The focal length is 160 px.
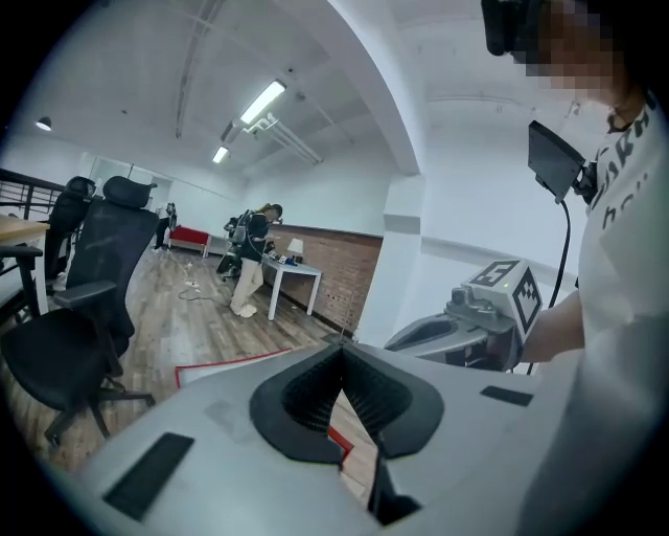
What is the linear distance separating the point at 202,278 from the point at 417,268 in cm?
352.2

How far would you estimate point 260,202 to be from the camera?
3.988 meters

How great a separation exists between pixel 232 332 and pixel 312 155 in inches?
122.77

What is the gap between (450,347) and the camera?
0.123 m

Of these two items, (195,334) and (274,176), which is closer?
(195,334)

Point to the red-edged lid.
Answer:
[226,364]

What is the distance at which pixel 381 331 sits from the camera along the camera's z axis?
5.506 feet

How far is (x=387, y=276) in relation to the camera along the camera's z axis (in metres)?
1.732

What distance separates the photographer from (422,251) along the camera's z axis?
5.547 feet

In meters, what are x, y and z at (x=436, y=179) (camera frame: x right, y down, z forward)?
(1.157, -1.039, 1.558)

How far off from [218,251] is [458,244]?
6.166 meters

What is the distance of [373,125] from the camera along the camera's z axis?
1943mm

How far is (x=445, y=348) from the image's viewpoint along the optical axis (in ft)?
0.406

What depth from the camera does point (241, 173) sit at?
4.621m

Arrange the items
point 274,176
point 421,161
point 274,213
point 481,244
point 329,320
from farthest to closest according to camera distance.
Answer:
point 274,176 → point 329,320 → point 274,213 → point 421,161 → point 481,244

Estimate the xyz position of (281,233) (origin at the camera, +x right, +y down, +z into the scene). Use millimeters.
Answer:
(-1233, -733, 3312)

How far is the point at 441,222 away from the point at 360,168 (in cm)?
152.5

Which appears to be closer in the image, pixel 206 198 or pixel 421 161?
pixel 421 161
